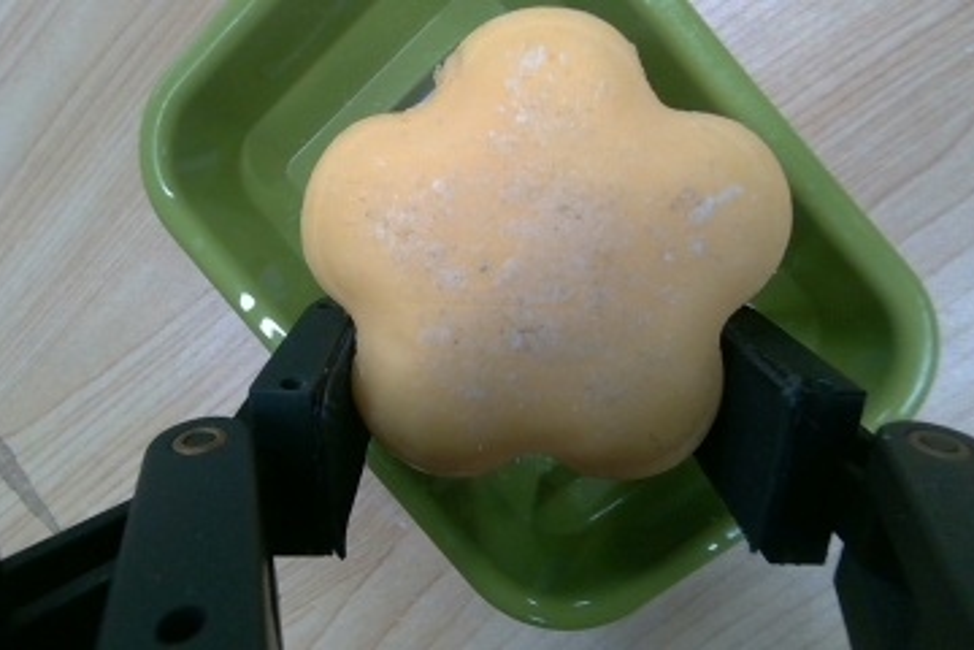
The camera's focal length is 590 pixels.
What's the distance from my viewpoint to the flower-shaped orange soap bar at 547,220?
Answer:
6.8 centimetres
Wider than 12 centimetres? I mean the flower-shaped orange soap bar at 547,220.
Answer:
no
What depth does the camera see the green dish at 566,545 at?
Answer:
12.3 centimetres
